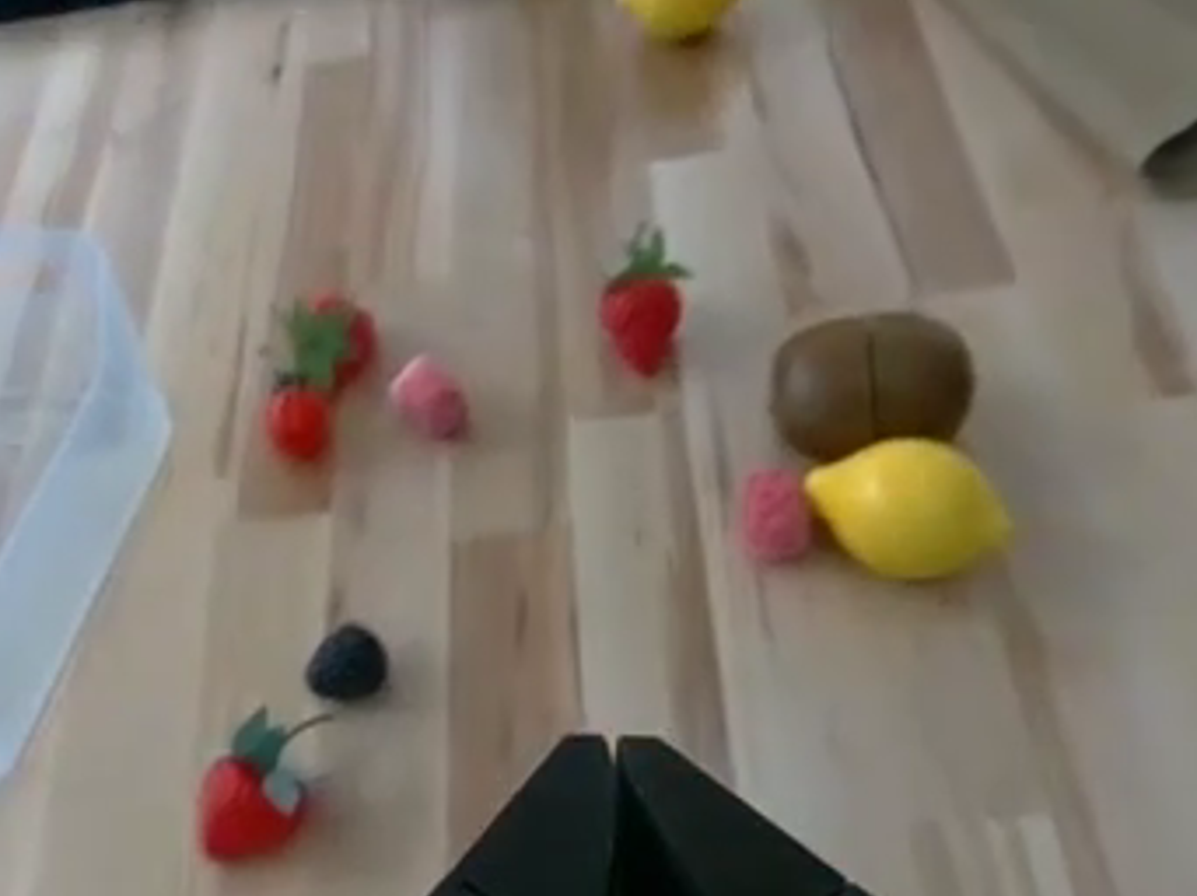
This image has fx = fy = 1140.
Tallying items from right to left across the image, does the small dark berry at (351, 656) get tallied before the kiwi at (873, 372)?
no
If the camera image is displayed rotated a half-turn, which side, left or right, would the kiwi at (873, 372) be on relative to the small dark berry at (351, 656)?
left
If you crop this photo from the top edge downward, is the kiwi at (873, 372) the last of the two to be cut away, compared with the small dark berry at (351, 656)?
no
